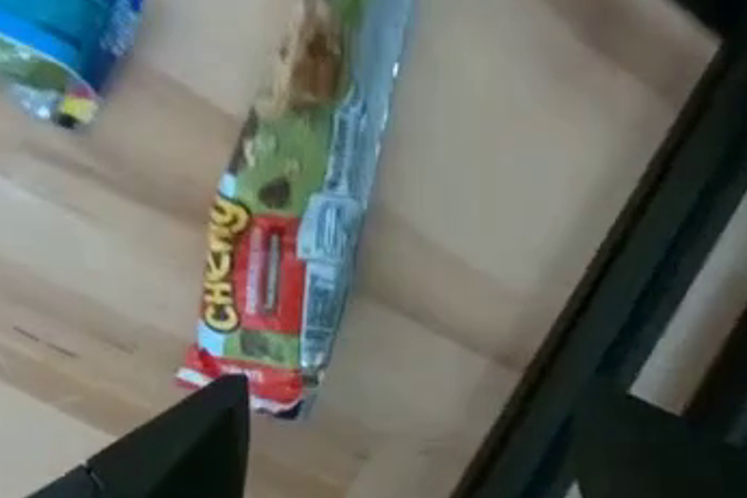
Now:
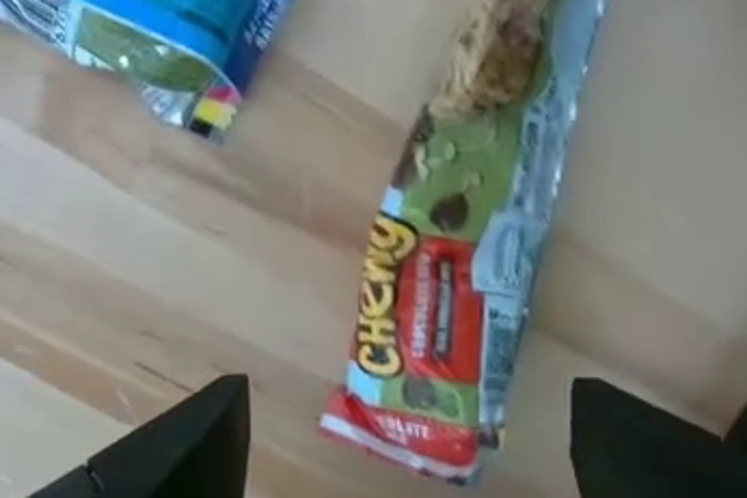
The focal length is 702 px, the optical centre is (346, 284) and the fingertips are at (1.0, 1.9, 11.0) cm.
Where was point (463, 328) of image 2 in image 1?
[288, 289]
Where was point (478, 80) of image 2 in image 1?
[292, 86]
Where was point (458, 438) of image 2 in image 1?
[287, 381]
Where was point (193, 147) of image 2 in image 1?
[59, 138]
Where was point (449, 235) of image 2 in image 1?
[276, 212]
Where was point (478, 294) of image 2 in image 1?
[301, 261]
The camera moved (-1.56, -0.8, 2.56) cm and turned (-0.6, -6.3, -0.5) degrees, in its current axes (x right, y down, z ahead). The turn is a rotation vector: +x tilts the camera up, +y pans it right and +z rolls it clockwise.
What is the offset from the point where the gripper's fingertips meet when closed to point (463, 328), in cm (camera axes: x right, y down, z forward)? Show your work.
Same point in image 1: (288, 289)
Lens distortion: small
With the camera's turn undone = (288, 289) rotated by (0.6, 6.3, 0.5) degrees = (365, 281)
Parallax in x = 365 - 463 = -98 px
Pixels from centre = 365 - 346 = 19 px
Depth = (focal length * move right - pixels from centre * move ahead) / parallax = (702 * (-1.56) - 19 * 2.56) / (-98) = (-1095.12 - 48.64) / (-98) = -1143.76 / (-98) = 11.7 cm
Right of the camera = (x - centre x) * depth / focal length = (463 - 346) * 11.7 / 702 = 1.9 cm
Down from the camera = (y - centre y) * depth / focal length = (328 - 284) * 11.7 / 702 = 0.7 cm
Offset = (right, down, depth) - fingertips = (1.9, 0.7, 11.7) - (1.0, 1.9, 11.0) = (0.9, -1.2, 0.7) cm
Between the fingers? maybe
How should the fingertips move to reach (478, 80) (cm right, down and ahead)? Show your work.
Same point in image 1: (292, 86)
Lens distortion: small
With the camera's turn undone = (292, 86) rotated by (0.6, 6.3, 0.5) degrees = (371, 78)
Parallax in x = 371 - 478 = -107 px
Pixels from centre = 371 - 346 = 25 px
Depth = (focal length * move right - pixels from centre * move ahead) / parallax = (702 * (-1.56) - 25 * 2.56) / (-107) = (-1095.12 - 64) / (-107) = -1159.12 / (-107) = 10.8 cm
Right of the camera = (x - centre x) * depth / focal length = (478 - 346) * 10.8 / 702 = 2.0 cm
Down from the camera = (y - centre y) * depth / focal length = (80 - 284) * 10.8 / 702 = -3.1 cm
Offset = (right, down, depth) - fingertips = (2.0, -3.1, 10.8) - (1.0, 1.9, 11.0) = (1.0, -5.0, -0.2) cm
Between the fingers? no
